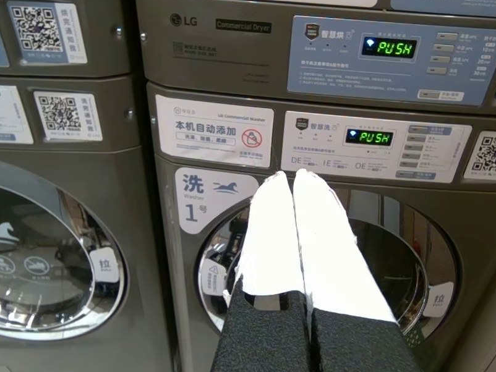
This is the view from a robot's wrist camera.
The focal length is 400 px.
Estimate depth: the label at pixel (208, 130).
65.2 centimeters

